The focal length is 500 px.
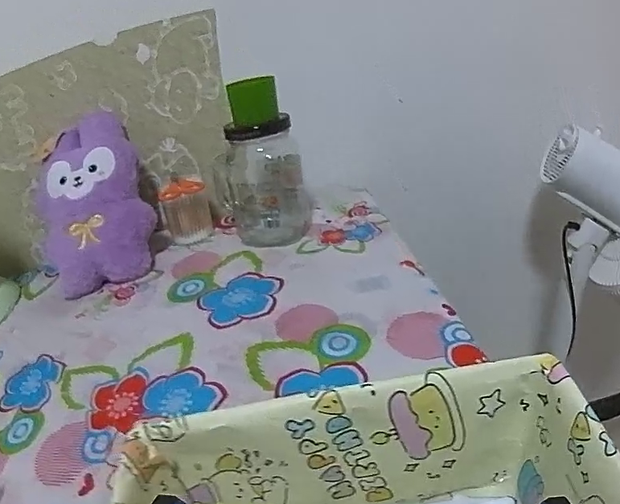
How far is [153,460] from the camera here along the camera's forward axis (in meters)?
0.189

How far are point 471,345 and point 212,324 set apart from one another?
8.85 inches

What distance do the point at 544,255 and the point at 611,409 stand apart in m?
0.587

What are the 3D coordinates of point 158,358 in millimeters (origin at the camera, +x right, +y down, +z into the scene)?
(-131, 87, 406)

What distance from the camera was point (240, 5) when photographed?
0.572 meters

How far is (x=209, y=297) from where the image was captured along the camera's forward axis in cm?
48.2

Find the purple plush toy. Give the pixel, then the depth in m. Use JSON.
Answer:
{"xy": [95, 205], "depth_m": 0.527}

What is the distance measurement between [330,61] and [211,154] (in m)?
0.196

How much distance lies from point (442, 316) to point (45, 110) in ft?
1.821

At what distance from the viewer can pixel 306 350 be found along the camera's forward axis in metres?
0.382

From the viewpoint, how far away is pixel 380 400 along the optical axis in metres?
0.197

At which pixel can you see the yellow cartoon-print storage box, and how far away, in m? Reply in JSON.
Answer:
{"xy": [364, 448], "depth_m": 0.205}

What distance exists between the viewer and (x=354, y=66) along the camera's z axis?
0.628 m

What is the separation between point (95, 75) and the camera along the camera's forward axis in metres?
0.575

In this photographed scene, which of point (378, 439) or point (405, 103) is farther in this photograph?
point (405, 103)

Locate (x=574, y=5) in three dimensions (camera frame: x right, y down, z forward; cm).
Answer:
(37.4, -40.2, 61.0)

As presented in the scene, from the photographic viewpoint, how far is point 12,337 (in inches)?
19.38

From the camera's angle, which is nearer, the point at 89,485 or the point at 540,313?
the point at 89,485

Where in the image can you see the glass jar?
[268, 190]

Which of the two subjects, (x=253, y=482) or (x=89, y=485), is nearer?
(x=253, y=482)
